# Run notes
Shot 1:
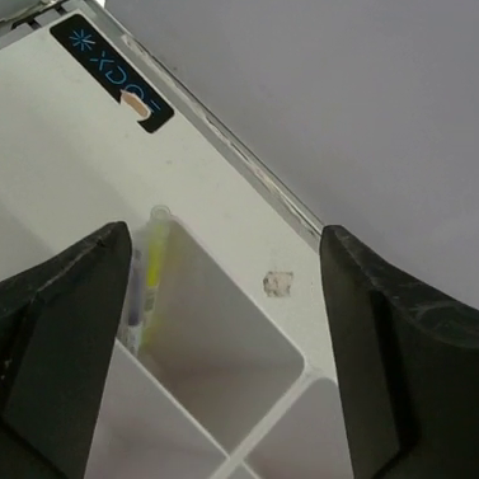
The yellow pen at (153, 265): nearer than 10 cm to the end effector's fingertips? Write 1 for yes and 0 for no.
1

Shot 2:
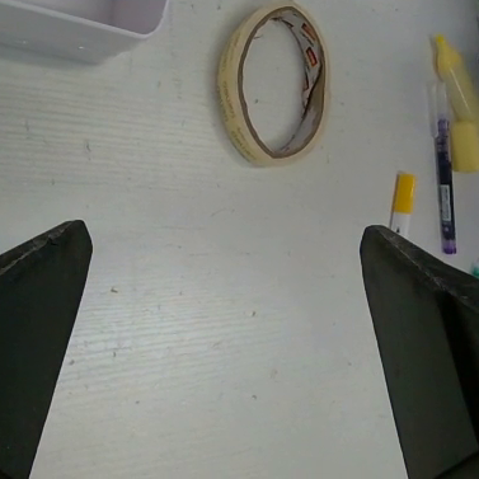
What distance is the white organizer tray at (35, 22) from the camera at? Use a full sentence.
In this image, the depth of the white organizer tray at (35, 22) is roughly 20.7 cm.

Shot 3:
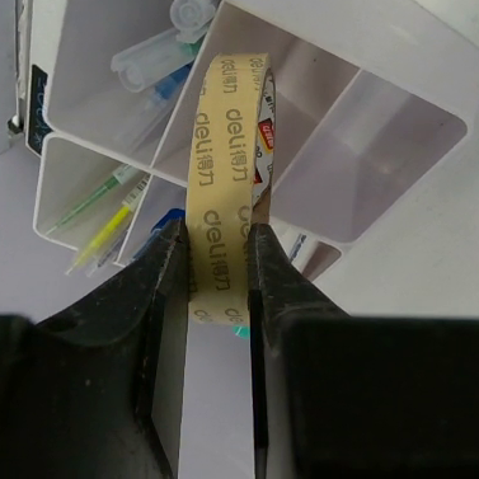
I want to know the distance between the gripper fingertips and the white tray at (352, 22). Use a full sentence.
Distance from the claw tips to the white tray at (352, 22) is estimated at 10.3 cm.

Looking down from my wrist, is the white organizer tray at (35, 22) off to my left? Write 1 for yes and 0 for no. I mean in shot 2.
1

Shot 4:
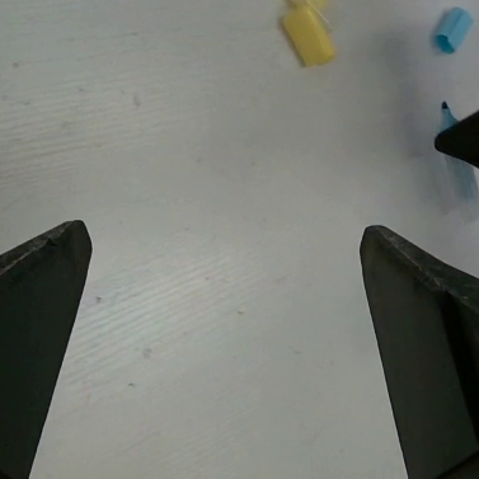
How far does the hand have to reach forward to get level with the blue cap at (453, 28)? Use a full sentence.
To be level with the blue cap at (453, 28), the gripper must still advance 29.4 cm.

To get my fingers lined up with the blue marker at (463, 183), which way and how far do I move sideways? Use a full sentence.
Centering the tool tip on the blue marker at (463, 183) calls for a sideways translation of 20.3 cm right.

